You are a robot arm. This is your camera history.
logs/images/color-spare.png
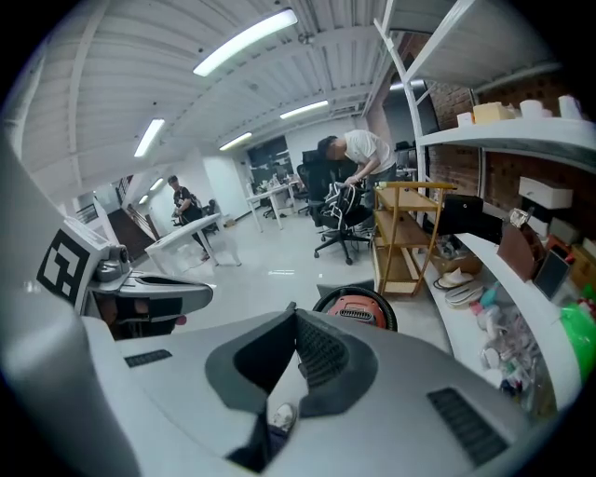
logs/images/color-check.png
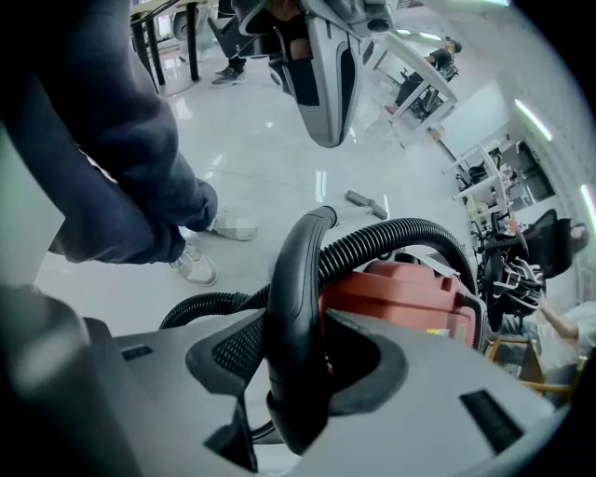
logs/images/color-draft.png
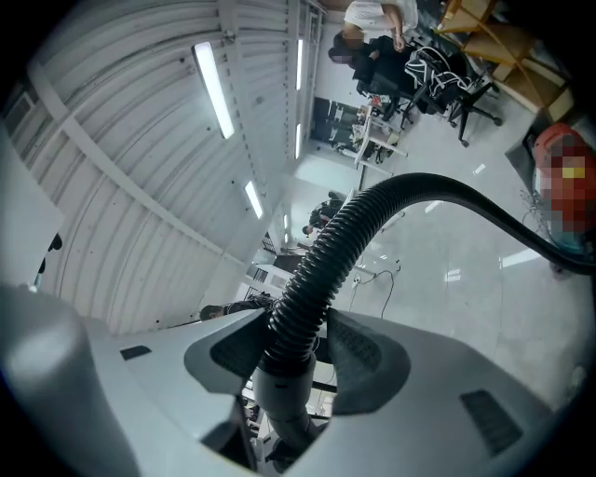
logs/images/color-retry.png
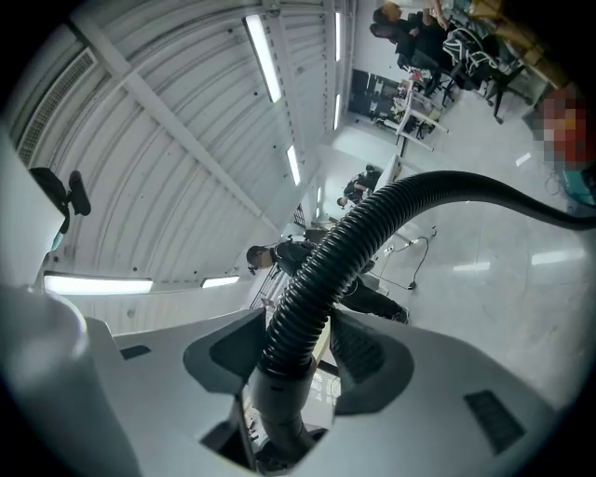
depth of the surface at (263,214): 3.24 meters
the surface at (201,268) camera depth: 2.39 meters
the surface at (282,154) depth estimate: 2.94 meters
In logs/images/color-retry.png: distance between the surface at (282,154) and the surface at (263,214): 1.49 meters
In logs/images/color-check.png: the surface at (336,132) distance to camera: 0.10 meters
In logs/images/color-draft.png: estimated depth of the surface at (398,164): 2.02 meters
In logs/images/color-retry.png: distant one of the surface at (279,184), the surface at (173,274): the surface at (279,184)
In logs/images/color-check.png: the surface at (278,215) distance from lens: 0.55 meters
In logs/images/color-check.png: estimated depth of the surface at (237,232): 0.49 meters
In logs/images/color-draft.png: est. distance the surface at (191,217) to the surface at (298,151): 3.69 meters
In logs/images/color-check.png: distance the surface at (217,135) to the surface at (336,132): 0.82 meters
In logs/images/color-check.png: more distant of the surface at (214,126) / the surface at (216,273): the surface at (214,126)
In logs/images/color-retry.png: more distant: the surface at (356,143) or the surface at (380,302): the surface at (356,143)
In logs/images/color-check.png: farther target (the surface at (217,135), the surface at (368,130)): the surface at (368,130)
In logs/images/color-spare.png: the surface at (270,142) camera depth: 4.51 meters
